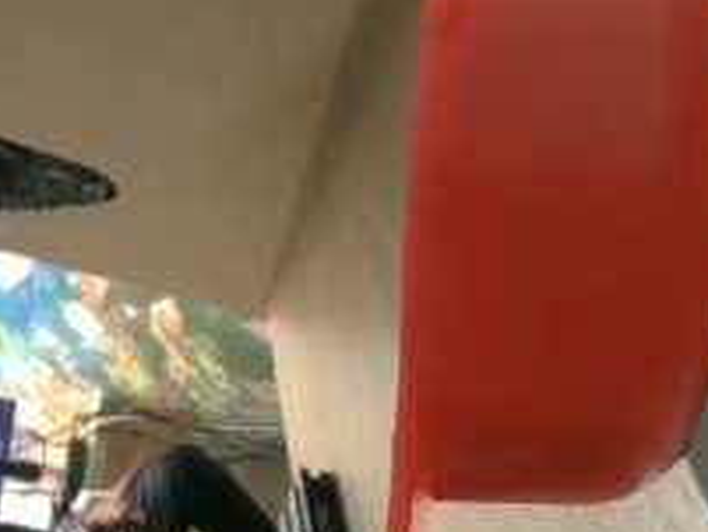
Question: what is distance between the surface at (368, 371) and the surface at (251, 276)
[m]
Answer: 0.390 m

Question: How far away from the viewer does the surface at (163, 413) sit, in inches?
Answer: 113.9 in

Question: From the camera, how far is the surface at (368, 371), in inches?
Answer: 27.1 in

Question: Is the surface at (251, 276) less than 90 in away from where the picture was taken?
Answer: yes

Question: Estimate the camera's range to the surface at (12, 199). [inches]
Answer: 13.2 in

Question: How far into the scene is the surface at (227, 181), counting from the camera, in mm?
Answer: 1021 mm

